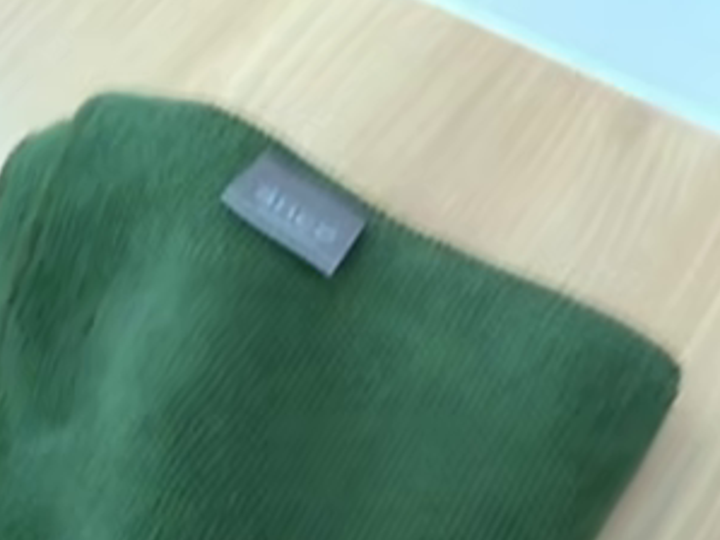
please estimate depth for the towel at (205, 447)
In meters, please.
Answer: 0.204 m
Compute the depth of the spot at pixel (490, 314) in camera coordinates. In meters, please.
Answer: 0.217 m
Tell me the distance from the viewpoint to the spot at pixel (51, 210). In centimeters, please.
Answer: 24.1 cm
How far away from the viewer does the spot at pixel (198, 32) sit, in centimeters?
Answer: 28.4 cm
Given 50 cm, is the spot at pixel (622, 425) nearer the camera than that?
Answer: Yes
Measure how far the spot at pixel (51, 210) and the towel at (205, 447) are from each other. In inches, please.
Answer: 3.0 in
